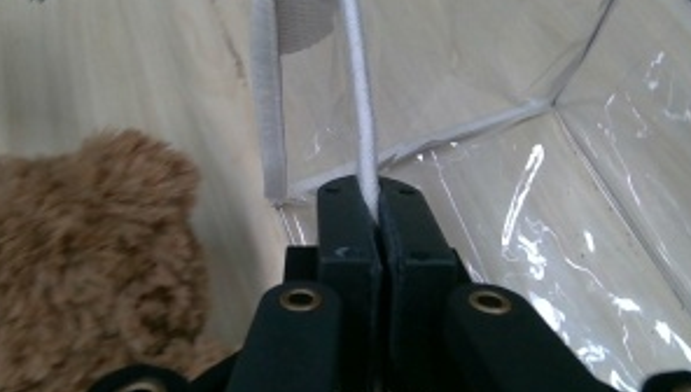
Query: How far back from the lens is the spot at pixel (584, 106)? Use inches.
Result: 13.7 inches
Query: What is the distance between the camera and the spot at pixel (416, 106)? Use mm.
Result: 347 millimeters
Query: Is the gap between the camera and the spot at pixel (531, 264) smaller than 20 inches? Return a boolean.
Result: true
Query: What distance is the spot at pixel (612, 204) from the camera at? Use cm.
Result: 31.8 centimeters
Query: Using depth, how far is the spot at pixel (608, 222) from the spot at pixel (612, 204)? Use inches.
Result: 0.5 inches
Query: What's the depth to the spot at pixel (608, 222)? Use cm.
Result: 31.2 centimeters
